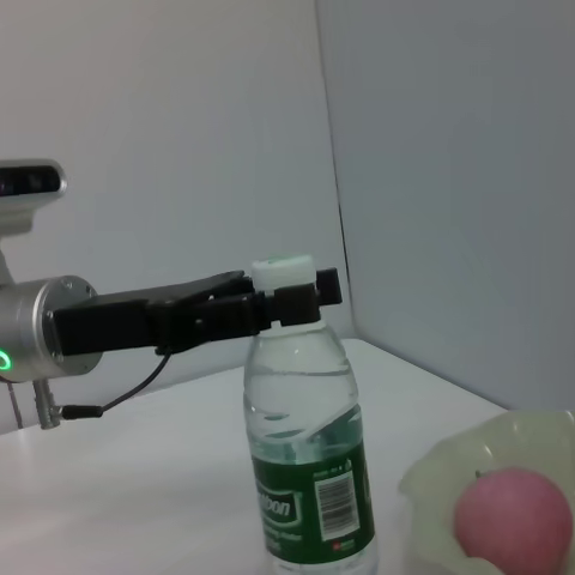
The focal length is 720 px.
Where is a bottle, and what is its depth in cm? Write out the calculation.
Position in the image: (302, 410)
Endpoints: (252, 457), (361, 443)
Apparent span = sqrt((361 - 252)^2 + (457 - 443)^2) = 110 px
Real span: about 5.9 cm
Distance = focal length * real span / apparent span = 720 * 5.9 / 110 = 38.6 cm
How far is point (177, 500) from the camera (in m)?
0.581
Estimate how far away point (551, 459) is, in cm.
49.8
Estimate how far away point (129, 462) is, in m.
0.657
